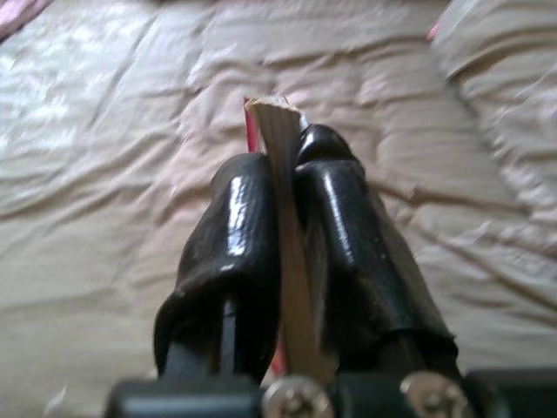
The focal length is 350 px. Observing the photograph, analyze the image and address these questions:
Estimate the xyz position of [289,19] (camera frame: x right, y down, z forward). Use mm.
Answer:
(28, -402, 748)

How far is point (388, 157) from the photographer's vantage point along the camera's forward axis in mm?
431

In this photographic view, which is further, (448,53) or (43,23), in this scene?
(43,23)

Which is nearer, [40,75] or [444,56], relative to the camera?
[444,56]

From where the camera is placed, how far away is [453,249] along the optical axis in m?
0.320

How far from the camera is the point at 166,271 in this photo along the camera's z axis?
1.138ft

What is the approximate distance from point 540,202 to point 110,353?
0.394m

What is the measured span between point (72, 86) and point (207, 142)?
35.6cm

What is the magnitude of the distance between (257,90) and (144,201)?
27.3 centimetres

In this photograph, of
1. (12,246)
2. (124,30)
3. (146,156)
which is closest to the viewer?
(12,246)

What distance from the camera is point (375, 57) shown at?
604mm

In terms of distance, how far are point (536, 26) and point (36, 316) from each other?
23.62 inches

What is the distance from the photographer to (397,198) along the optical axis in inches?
14.87

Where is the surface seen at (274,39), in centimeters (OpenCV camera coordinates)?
(-0.3, -33.2, 69.2)

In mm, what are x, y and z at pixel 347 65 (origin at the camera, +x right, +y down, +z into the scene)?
(123, -242, 598)

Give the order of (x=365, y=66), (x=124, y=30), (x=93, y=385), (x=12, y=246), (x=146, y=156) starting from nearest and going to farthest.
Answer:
1. (x=93, y=385)
2. (x=12, y=246)
3. (x=146, y=156)
4. (x=365, y=66)
5. (x=124, y=30)

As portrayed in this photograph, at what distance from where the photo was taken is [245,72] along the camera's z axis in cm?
61.6

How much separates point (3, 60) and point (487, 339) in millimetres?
1003

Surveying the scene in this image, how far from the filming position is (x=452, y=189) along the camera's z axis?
0.374m

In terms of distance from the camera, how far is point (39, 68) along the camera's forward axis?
72.3 centimetres

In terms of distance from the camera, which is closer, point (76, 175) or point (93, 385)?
point (93, 385)

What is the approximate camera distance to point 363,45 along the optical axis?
633 mm

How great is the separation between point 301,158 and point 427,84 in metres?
0.525
